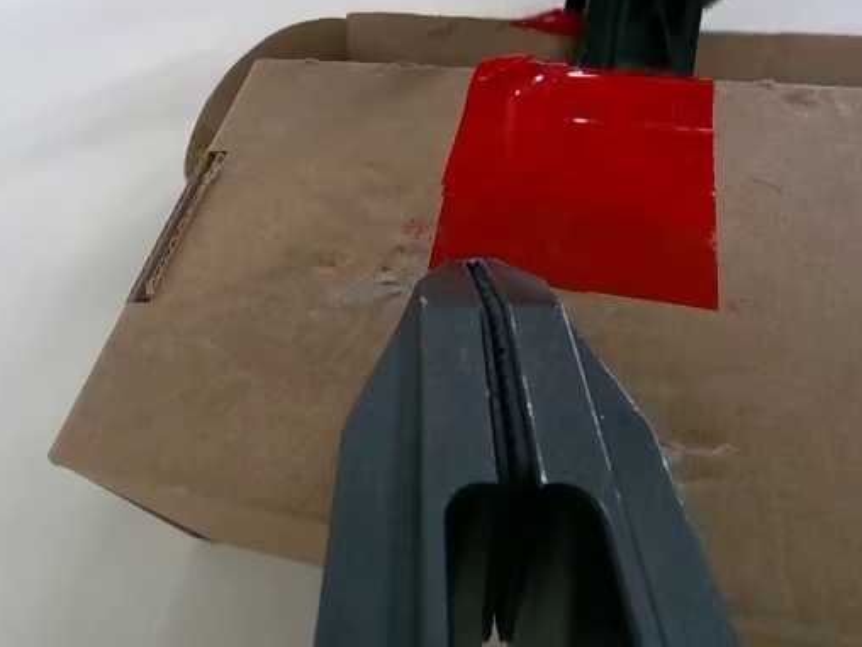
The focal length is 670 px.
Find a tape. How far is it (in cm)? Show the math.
Pixel: (584, 180)
Edge pixels: (449, 160), (715, 195)
Size in the image = √((715 - 449)² + (195 - 160)²) = 268 px
Physical size ≈ 4.7 cm
Distance = focal length × physical size / size in the image = 670 × 4.7 / 268 = 11.8 cm
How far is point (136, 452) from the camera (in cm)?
10.0
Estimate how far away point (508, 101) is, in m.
0.130
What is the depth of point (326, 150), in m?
0.131
